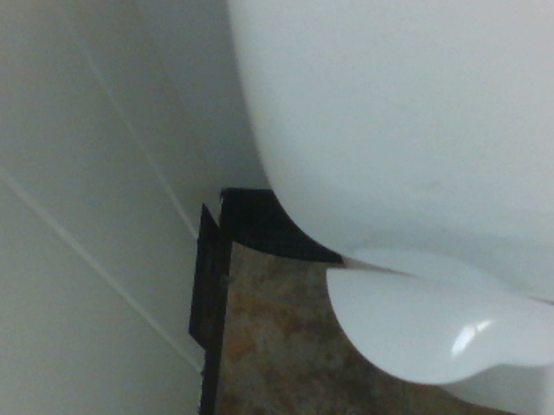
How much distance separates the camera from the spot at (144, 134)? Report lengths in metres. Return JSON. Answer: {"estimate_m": 0.624}
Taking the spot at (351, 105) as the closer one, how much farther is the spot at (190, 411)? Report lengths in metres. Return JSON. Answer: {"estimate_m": 0.550}
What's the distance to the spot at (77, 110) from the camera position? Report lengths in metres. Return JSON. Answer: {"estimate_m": 0.509}
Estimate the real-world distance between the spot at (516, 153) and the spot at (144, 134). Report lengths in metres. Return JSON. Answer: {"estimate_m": 0.429}
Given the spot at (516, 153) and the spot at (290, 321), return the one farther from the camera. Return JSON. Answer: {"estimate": "spot at (290, 321)"}
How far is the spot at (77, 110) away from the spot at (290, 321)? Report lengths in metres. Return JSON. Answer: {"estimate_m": 0.421}
